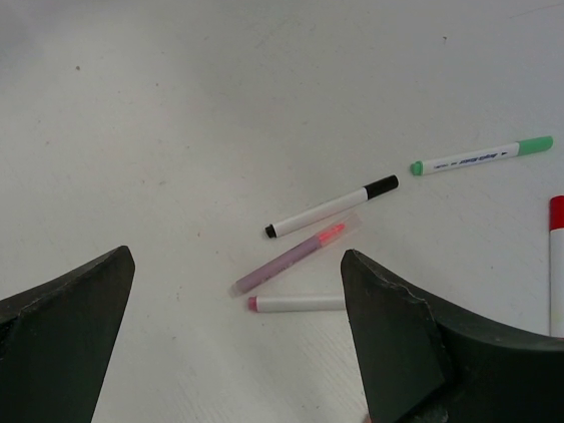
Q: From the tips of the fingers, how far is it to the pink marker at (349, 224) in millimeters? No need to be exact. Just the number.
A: 205
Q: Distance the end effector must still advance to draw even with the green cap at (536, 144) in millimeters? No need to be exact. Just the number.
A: 182
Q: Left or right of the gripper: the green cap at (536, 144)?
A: right
